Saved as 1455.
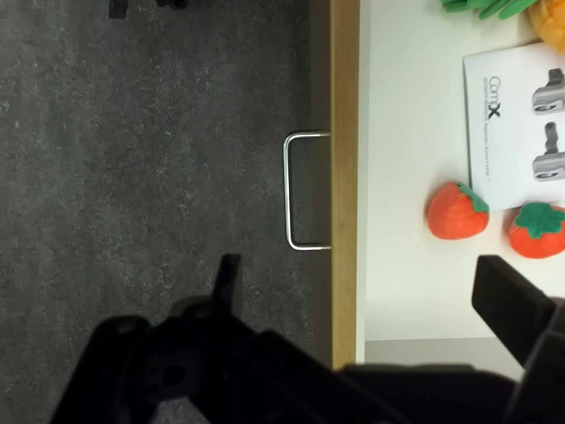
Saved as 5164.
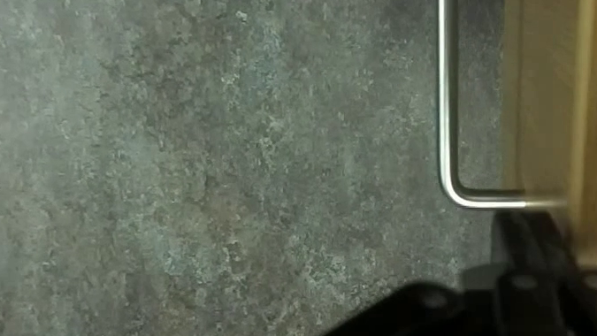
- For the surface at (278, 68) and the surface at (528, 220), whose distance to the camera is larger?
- the surface at (278, 68)
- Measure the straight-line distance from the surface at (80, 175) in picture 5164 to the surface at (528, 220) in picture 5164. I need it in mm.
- about 1133 millimeters
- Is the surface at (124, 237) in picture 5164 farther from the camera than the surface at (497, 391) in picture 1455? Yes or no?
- yes
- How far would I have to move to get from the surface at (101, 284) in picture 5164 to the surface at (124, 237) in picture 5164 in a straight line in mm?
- about 112 millimeters
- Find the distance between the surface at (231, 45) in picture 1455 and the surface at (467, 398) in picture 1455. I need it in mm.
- about 1115 millimeters
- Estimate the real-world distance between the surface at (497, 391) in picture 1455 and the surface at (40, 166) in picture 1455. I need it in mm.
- about 1323 millimeters
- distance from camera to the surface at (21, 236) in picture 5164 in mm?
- about 1267 millimeters
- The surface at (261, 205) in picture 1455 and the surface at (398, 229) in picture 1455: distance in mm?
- about 807 millimeters
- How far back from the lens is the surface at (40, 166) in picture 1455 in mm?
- about 1189 millimeters
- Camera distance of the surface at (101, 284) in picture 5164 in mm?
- about 1268 millimeters
